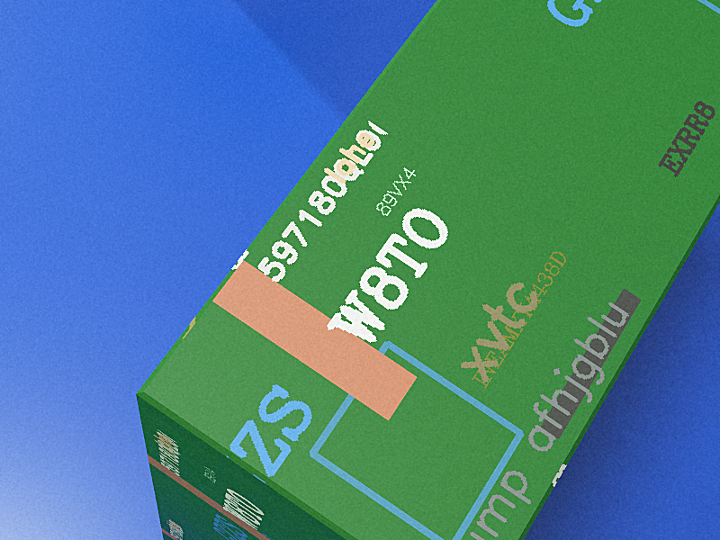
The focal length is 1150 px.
Q1. Quick one: depth of the surface at x=308, y=382? Give it in metres. Digits only.
A1. 0.172

Q2. Quick one: depth of the surface at x=598, y=337? Give it in metres. Digits only.
A2. 0.181

Q3. Quick one: depth of the surface at x=395, y=350? Give it in metres. Digits only.
A3. 0.176

Q4. Quick one: depth of the surface at x=625, y=25? Give it in metres. Digits only.
A4. 0.202

Q5. Quick one: depth of the surface at x=189, y=189? Give it in metres. Digits only.
A5. 0.408

Q6. Quick one: depth of the surface at x=604, y=309? Give it in metres. Digits only.
A6. 0.183

